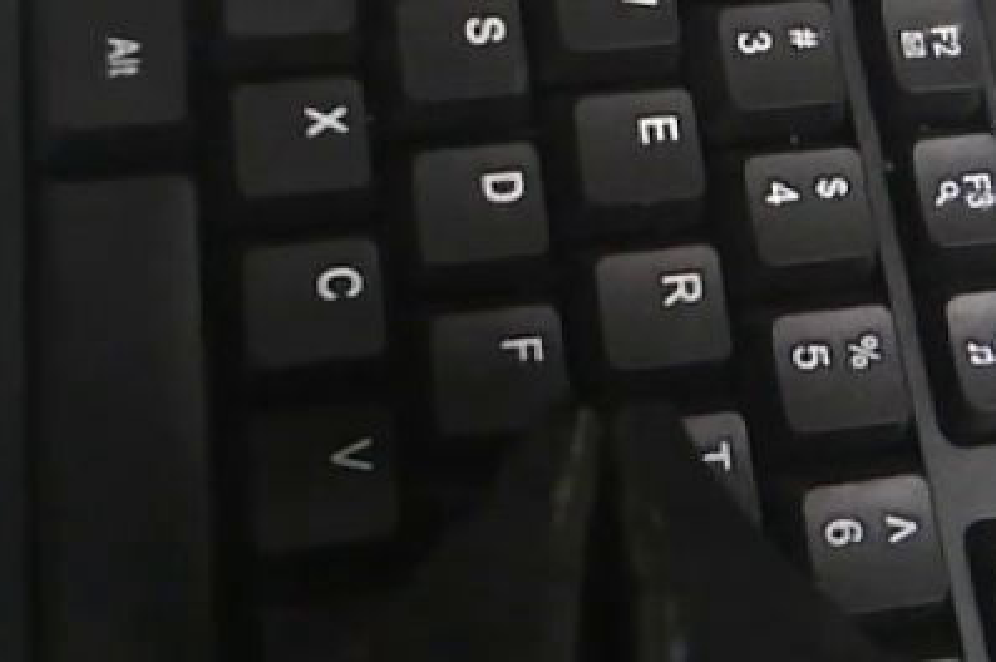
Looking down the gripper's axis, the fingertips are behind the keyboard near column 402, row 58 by 0.037 m.
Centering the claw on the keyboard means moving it 0.022 m left and 0.041 m up.
